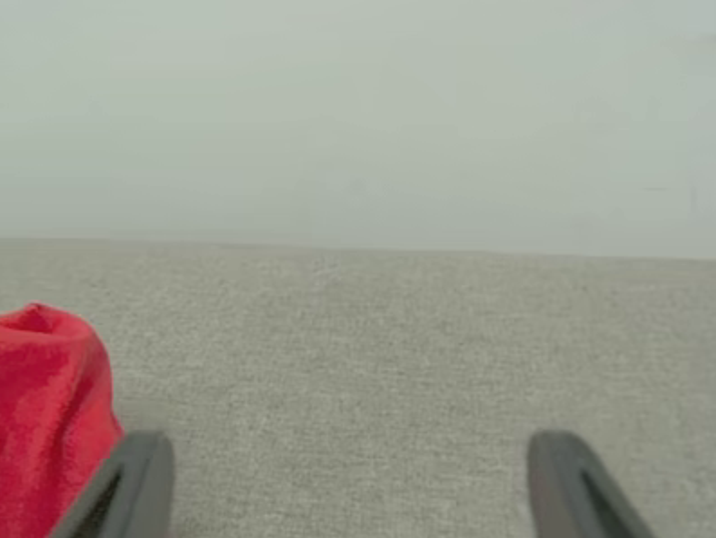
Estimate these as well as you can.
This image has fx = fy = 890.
The spot at pixel (468, 139) is how far from the camera?
Answer:
approx. 0.624 m
Please compute the straight-line distance between the spot at pixel (468, 139) and the spot at pixel (561, 17).
Answer:
approx. 0.096 m
How far does the spot at pixel (125, 477) sit from the spot at pixel (671, 47)?
Answer:
approx. 0.563 m
Depth reading at the spot at pixel (116, 172)?
Answer:
approx. 0.660 m
